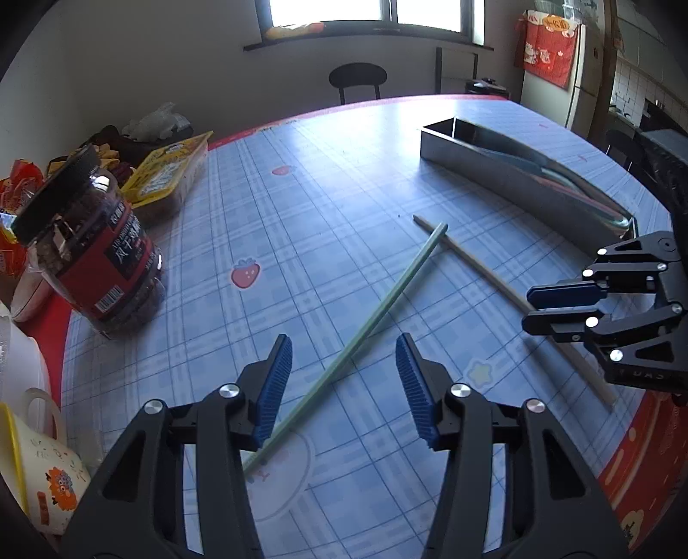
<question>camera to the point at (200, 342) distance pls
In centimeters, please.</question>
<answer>16.0 centimeters</answer>
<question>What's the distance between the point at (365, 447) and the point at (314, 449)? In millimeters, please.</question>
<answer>26 millimeters</answer>
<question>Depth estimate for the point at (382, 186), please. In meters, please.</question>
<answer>0.255 meters</answer>
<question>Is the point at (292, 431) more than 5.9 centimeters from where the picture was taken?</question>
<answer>yep</answer>
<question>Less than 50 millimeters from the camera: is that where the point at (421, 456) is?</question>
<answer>nope</answer>
